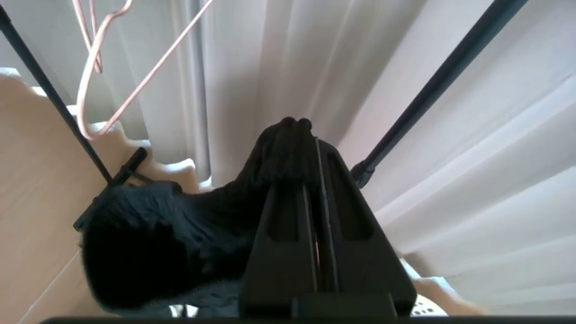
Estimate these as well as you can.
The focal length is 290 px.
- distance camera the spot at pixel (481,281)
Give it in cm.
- About 108 centimeters.
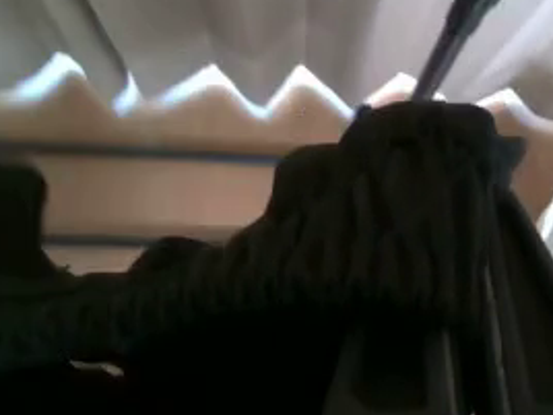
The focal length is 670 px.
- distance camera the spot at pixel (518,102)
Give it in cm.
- About 130 centimeters.
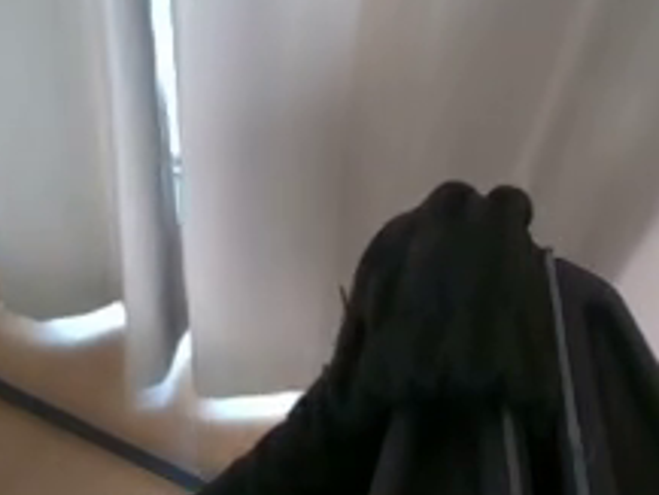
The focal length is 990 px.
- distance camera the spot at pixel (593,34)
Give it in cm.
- About 64 centimeters.
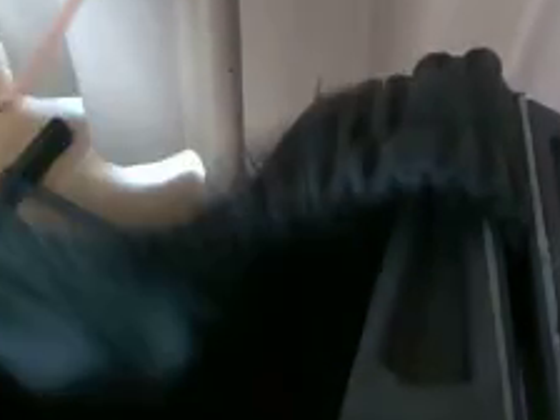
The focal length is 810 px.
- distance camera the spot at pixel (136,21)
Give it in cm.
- About 103 centimeters.
